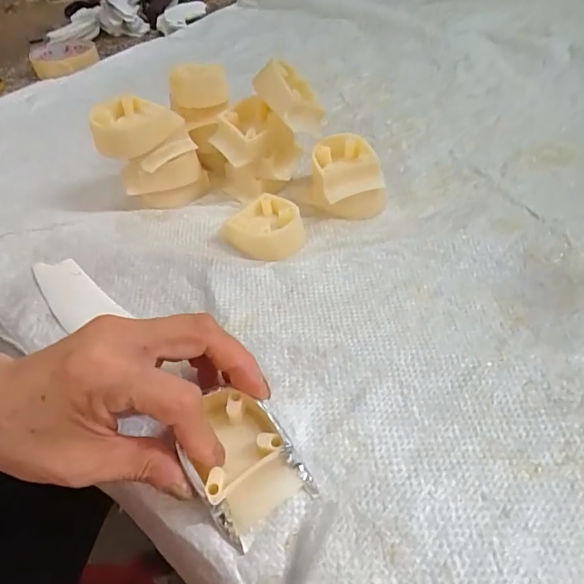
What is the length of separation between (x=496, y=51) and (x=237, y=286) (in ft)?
1.594

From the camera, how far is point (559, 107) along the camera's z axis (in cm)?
44.6

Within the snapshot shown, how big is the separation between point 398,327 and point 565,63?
1.384 ft

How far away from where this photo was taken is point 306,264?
0.299 m

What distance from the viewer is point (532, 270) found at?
0.940ft

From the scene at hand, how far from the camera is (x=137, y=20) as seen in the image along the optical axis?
2.131ft

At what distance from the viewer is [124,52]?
1.928ft

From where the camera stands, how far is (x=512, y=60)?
20.34 inches

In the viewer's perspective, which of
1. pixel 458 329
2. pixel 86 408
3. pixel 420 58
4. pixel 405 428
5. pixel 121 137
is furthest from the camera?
pixel 420 58

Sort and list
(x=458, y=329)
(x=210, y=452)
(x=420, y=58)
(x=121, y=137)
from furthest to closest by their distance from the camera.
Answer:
(x=420, y=58) → (x=121, y=137) → (x=458, y=329) → (x=210, y=452)

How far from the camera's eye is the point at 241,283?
0.948 ft

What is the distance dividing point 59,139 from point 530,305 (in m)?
0.466

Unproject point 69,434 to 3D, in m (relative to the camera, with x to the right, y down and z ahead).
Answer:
(-0.091, 0.058, 0.175)

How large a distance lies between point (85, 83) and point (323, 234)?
394 mm

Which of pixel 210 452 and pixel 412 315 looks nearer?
pixel 210 452

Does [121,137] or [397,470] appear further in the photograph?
[121,137]

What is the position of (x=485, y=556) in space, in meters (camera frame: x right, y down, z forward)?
(0.081, 0.111, 0.179)

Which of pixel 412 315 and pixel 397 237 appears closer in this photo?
pixel 412 315

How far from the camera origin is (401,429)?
218 millimetres

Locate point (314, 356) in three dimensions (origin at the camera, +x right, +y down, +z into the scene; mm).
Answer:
(13, 37, 246)

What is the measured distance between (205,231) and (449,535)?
25.4 centimetres

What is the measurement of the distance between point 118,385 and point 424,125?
15.26 inches

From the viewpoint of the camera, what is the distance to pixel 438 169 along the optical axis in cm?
36.9
